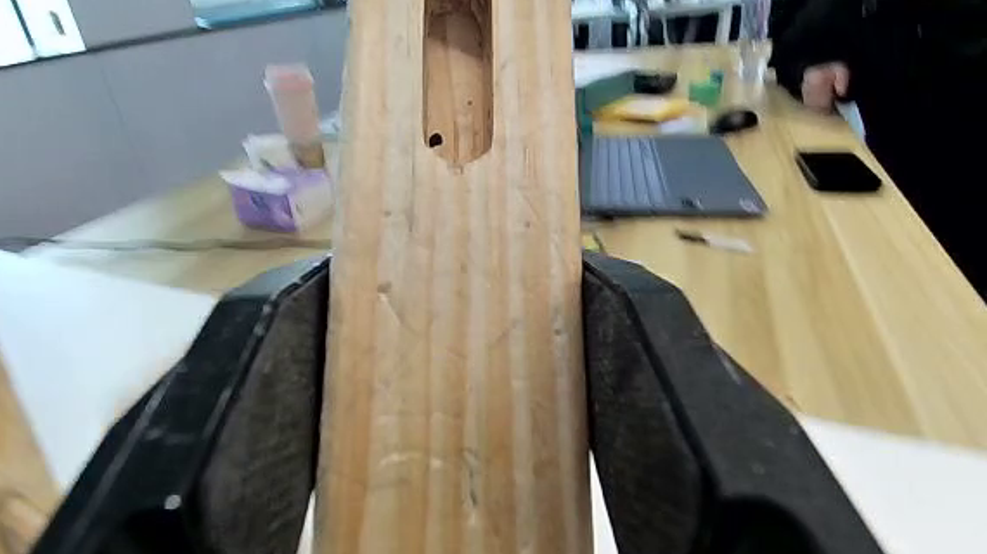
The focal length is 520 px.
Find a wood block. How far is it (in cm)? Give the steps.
Position in the image: (454, 518)
Edge pixels: (336, 231), (579, 231)
Span in the image = 579 - 336 = 243 px
Actual span ≈ 3.9 cm
Distance = focal length × actual span / span in the image = 520 × 3.9 / 243 = 8.3 cm
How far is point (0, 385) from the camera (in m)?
0.20
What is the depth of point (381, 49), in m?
0.09
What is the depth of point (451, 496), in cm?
7.7
